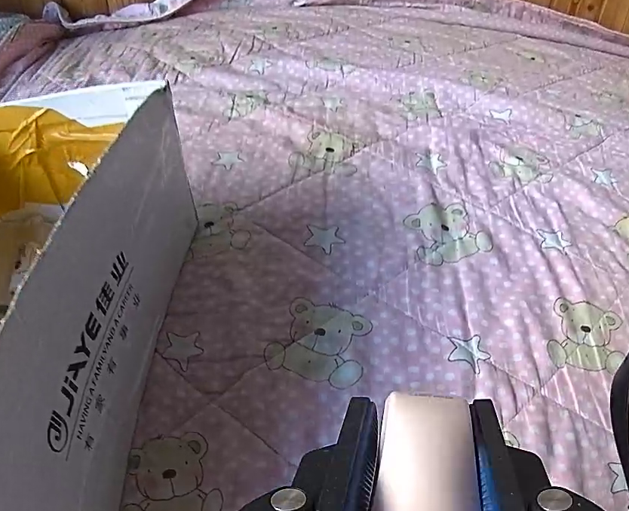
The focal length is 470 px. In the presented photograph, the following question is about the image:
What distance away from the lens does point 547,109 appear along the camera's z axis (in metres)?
0.44

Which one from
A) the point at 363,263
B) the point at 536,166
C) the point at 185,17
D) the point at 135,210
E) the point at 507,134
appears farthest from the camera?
the point at 185,17

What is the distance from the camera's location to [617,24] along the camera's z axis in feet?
2.00

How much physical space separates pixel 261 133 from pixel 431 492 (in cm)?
39.1

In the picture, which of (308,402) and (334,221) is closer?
(308,402)

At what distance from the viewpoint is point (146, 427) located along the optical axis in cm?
24.6

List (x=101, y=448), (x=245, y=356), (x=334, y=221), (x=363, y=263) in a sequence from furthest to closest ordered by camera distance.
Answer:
(x=334, y=221), (x=363, y=263), (x=245, y=356), (x=101, y=448)

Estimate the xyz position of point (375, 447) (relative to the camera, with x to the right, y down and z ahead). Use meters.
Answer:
(0.013, 0.046, 0.105)

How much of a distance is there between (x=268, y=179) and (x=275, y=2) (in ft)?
1.35

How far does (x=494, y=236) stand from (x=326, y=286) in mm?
135

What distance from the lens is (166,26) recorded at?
613 millimetres

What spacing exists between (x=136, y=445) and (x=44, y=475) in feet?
0.29

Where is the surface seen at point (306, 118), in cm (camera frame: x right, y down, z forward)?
(-1.1, -13.4, 44.5)

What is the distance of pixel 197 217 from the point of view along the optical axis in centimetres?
35.2

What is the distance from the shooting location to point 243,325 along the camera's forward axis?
29.0cm

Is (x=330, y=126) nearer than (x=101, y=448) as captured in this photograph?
No

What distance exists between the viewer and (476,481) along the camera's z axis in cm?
8.7

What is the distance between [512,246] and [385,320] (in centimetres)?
12.1

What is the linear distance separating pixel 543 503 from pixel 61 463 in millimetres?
189

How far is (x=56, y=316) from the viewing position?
17.6cm

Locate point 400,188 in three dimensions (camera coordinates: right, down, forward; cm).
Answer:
(6.8, -5.5, 37.1)

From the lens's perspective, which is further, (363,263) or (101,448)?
(363,263)

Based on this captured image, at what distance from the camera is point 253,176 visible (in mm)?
389
